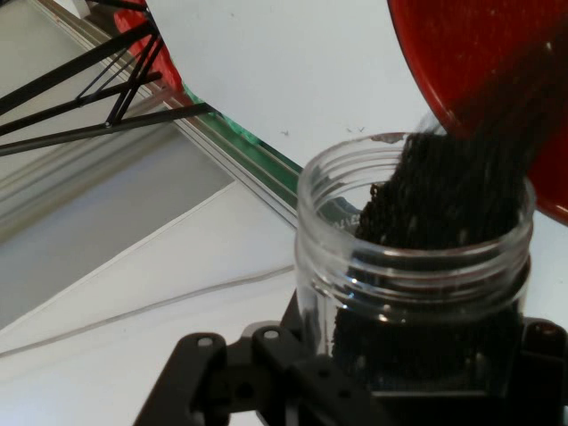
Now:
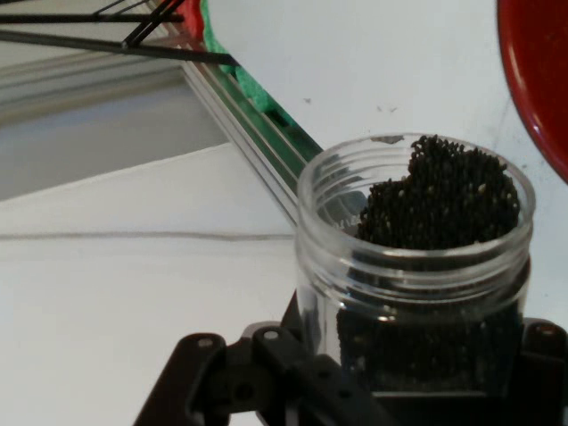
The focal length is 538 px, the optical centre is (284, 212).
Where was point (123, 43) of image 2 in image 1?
[106, 123]
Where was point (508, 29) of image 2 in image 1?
[413, 59]
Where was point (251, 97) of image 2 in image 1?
[242, 133]
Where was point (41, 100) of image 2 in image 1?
[52, 192]
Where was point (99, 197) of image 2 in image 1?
[127, 271]
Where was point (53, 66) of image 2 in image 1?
[54, 158]
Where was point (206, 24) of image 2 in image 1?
[180, 76]
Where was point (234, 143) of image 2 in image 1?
[238, 180]
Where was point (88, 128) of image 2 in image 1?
[102, 206]
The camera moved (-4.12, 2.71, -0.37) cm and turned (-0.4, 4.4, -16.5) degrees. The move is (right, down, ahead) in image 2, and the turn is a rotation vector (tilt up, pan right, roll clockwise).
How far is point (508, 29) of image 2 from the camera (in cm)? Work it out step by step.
Same point in image 1: (413, 59)
Lens distortion: small
Without the rotation = (413, 59) rotated by (0.4, -4.4, 16.5) degrees = (409, 94)
Parallax in x = 409 − 508 = -99 px
Pixels from centre = 409 − 284 = 125 px
Depth = (focal length × move right − pixels from centre × move ahead) ÷ parallax = (538 × (-4.12) − 125 × (-0.37)) ÷ (-99) = (-2216.56 − (-46.25)) ÷ (-99) = -2170.31 ÷ (-99) = 21.9 cm
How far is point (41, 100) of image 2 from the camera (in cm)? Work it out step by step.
Same point in image 1: (52, 192)
Lens distortion: small
Without the rotation = (52, 192) rotated by (0.4, -4.4, 16.5) degrees = (18, 114)
Parallax in x = 18 − 41 = -23 px
Pixels from centre = 18 − 284 = -266 px
Depth = (focal length × move right − pixels from centre × move ahead) ÷ parallax = (538 × (-4.12) − (-266) × (-0.37)) ÷ (-23) = (-2216.56 − 98.42) ÷ (-23) = -2314.98 ÷ (-23) = 100.7 cm
